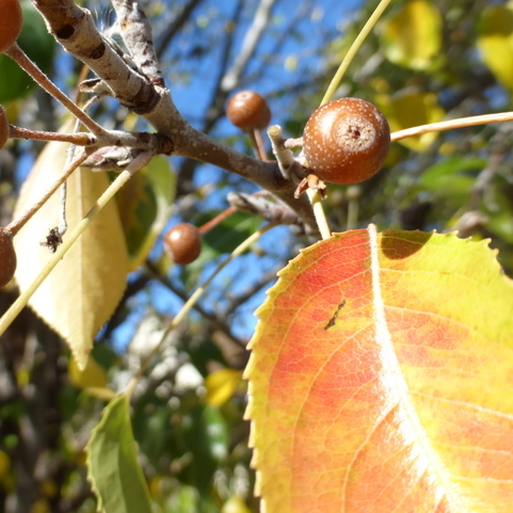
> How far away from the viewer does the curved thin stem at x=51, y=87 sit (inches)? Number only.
3.4
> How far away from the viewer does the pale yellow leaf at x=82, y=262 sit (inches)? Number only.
5.0
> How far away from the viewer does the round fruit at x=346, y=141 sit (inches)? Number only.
3.2
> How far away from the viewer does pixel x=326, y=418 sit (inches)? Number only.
3.1
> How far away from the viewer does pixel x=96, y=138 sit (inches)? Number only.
3.8
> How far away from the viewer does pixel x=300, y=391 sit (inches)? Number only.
3.2
